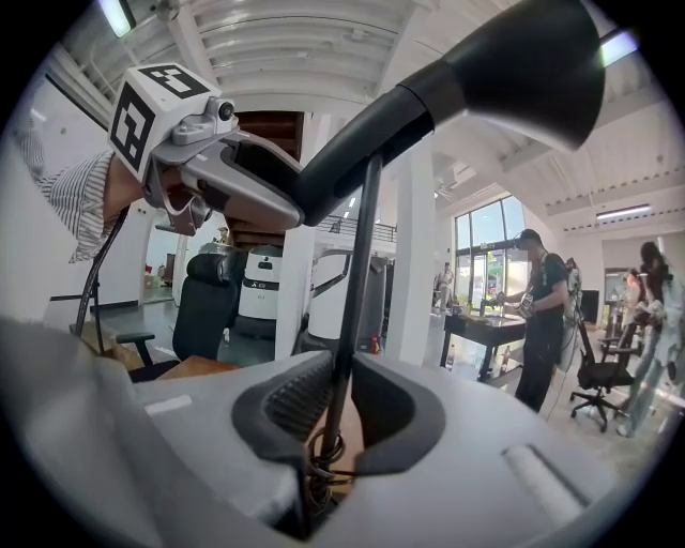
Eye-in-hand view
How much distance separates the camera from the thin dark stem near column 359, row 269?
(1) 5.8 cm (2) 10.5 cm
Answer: 2
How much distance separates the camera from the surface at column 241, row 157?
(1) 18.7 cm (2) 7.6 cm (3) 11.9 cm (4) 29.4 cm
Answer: 3
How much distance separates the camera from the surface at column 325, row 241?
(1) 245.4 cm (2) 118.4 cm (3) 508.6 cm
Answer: 3
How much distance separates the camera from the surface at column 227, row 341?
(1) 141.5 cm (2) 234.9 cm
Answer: 1
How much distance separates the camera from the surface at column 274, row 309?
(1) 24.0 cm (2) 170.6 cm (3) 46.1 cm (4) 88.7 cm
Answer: 2
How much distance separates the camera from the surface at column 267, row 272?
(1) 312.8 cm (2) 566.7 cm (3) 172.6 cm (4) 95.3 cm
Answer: 3
